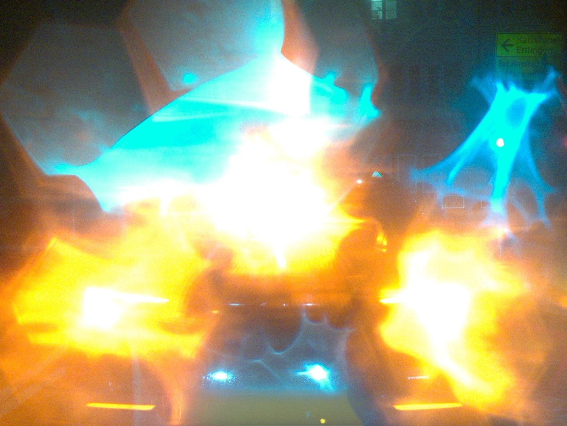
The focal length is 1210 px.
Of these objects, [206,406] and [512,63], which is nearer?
[206,406]

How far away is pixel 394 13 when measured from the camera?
48979 mm

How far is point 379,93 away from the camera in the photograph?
48970 mm

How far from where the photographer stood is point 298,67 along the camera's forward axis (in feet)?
163

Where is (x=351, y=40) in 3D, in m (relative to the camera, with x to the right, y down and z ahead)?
(2.77, -6.95, 49.23)

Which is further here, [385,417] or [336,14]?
[336,14]

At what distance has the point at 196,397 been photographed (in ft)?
15.5

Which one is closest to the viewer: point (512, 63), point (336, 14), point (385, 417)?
point (385, 417)

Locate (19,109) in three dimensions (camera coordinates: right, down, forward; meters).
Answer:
(-14.37, -5.58, 66.33)

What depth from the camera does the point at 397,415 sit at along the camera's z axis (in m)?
4.68

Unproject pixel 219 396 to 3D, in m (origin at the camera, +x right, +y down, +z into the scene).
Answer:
(-0.25, 0.70, 4.68)

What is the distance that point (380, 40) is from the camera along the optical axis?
48965 millimetres

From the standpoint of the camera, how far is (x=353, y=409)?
4.67 metres

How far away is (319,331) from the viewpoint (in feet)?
15.4

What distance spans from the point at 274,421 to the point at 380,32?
45.3 metres

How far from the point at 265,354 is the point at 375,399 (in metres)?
0.46

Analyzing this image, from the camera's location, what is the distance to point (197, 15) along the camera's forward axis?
50.4 m

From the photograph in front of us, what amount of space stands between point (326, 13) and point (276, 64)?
9.44 feet

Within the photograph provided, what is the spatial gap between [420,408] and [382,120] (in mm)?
44556

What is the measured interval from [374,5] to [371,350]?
4523cm

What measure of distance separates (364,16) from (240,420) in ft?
149

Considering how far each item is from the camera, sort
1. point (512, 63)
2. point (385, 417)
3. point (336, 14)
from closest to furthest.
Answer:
1. point (385, 417)
2. point (512, 63)
3. point (336, 14)

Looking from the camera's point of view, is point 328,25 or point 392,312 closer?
point 392,312
